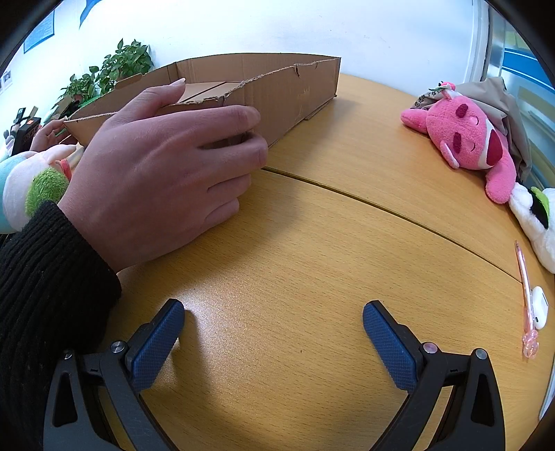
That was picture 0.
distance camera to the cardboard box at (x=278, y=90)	17 cm
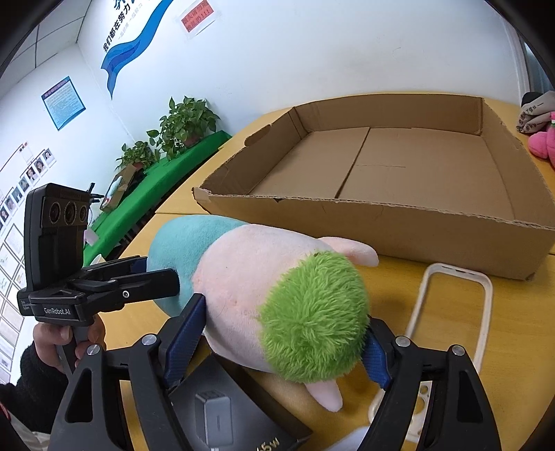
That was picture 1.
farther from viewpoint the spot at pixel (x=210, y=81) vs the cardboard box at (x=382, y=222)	the spot at pixel (x=210, y=81)
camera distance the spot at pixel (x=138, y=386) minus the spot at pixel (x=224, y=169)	-30 cm
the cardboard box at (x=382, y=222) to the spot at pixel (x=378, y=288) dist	6 cm
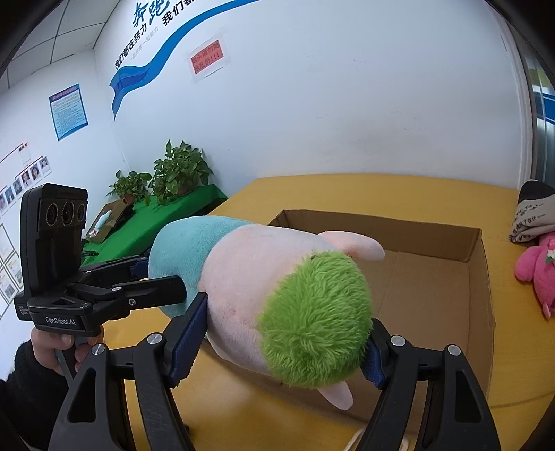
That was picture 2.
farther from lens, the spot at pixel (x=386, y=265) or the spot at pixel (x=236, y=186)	the spot at pixel (x=236, y=186)
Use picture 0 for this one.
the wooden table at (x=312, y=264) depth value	14 cm
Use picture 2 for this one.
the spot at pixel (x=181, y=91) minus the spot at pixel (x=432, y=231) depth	64 cm
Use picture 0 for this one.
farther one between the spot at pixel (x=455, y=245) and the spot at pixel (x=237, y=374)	the spot at pixel (x=455, y=245)
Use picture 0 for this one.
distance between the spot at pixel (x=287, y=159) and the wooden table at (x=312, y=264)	12 cm
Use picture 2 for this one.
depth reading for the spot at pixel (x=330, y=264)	9 cm
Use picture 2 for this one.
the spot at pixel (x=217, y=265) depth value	11 cm
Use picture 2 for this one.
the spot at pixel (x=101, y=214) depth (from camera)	133 cm
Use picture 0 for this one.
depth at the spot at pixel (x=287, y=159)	20 cm
